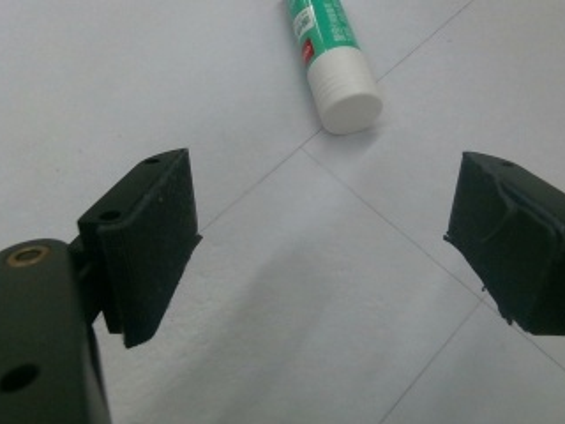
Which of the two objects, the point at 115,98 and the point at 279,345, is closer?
the point at 279,345

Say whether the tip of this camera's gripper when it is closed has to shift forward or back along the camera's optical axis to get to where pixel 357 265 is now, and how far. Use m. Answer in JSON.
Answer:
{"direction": "forward", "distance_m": 0.035}

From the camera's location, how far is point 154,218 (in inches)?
3.32

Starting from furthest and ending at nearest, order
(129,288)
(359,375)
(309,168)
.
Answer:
(309,168)
(359,375)
(129,288)

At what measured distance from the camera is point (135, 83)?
0.189 metres

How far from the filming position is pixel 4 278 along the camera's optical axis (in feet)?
0.223

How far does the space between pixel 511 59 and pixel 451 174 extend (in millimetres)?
72

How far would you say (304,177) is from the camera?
6.27 inches

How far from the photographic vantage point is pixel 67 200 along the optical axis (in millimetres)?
164

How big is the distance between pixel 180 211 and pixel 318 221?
6.5cm

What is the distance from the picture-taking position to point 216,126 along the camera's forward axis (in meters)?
0.174

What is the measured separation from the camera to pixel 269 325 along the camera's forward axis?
13.6 cm

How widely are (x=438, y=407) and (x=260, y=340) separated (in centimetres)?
6.2

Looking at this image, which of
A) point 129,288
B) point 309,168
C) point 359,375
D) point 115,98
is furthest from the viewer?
point 115,98

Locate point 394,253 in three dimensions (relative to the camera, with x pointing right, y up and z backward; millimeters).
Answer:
(42, -16, -142)

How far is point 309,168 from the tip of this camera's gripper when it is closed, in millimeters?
55

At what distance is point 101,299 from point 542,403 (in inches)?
5.25

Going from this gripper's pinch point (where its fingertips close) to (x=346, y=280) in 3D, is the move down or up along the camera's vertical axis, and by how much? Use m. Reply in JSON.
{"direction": "down", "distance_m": 0.030}

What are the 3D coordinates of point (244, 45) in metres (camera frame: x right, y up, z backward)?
(-0.019, 0.084, -0.193)

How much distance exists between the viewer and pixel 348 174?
158 millimetres

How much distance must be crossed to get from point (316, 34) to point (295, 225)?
0.081 m

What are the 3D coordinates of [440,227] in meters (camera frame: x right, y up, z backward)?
(0.061, -0.006, -0.145)

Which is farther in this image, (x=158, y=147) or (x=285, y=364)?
(x=158, y=147)

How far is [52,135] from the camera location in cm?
17.9

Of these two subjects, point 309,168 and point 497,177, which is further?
point 309,168

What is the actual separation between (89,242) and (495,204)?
0.089 meters

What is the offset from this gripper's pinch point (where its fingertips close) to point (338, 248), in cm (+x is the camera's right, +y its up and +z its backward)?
(1.2, -1.8, -3.8)
